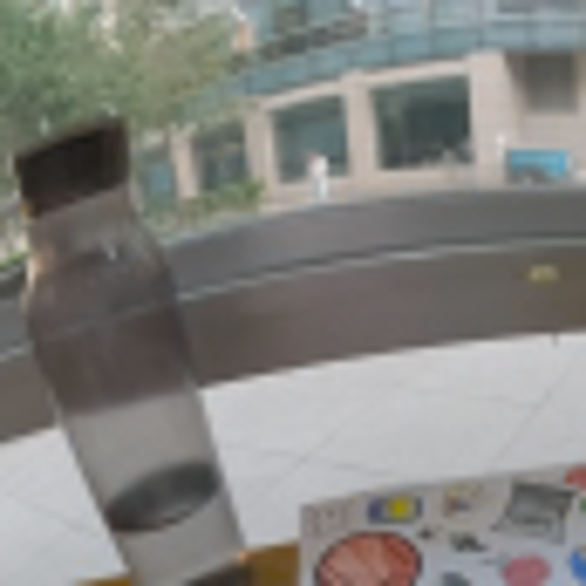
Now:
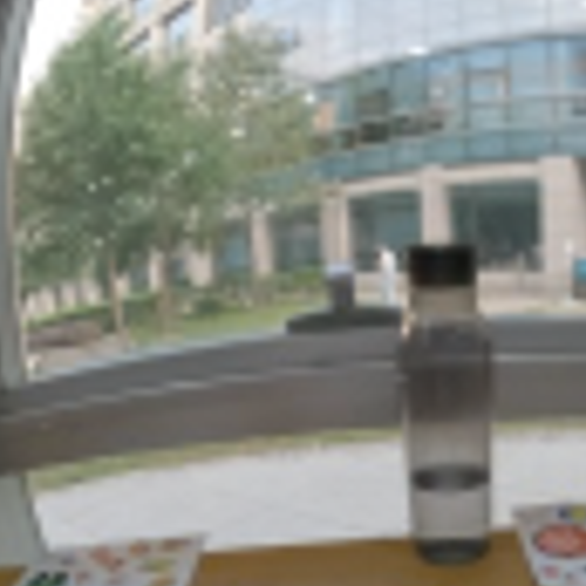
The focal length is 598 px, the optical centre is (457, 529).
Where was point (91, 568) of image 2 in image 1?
out of view
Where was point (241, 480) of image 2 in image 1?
hidden
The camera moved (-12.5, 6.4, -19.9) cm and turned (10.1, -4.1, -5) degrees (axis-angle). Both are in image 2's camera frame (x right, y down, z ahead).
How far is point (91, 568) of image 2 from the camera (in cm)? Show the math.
Same point in image 1: out of view, so can't triangulate
Estimated depth: about 49.5 cm
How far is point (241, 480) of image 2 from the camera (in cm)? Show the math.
Same point in image 1: hidden, so can't triangulate
Estimated depth: about 152.8 cm
